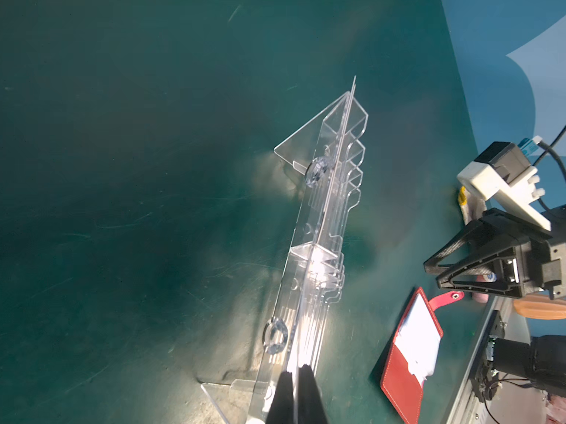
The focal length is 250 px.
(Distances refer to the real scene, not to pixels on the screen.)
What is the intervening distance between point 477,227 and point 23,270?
40.5 cm

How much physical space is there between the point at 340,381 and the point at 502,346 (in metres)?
0.460

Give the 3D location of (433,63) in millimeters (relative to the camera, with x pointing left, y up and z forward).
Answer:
(-275, 252, 454)

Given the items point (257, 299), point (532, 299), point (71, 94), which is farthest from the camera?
point (532, 299)

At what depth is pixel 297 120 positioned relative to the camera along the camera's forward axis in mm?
259

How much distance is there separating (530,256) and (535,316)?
56.7cm

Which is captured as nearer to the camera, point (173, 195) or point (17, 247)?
point (17, 247)

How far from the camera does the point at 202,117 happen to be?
0.671ft

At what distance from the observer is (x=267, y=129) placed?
0.780 ft

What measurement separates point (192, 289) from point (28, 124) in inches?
5.14

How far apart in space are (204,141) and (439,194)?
1.316 feet

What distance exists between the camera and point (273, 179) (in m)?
0.235

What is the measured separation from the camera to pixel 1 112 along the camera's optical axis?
14.3 cm

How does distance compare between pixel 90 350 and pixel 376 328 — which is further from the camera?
pixel 376 328

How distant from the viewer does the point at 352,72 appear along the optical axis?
318 millimetres

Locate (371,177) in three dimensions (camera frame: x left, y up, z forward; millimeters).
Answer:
(-115, 40, 318)

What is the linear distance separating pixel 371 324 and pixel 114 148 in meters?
0.301

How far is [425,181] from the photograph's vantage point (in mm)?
396

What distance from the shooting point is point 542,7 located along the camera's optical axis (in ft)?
1.496

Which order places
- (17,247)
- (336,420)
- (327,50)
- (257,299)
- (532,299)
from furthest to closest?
(532,299)
(327,50)
(336,420)
(257,299)
(17,247)

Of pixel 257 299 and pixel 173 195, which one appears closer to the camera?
pixel 173 195

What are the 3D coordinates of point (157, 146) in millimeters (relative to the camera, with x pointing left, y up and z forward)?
(89, 43, 184)

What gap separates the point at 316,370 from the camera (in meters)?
0.237
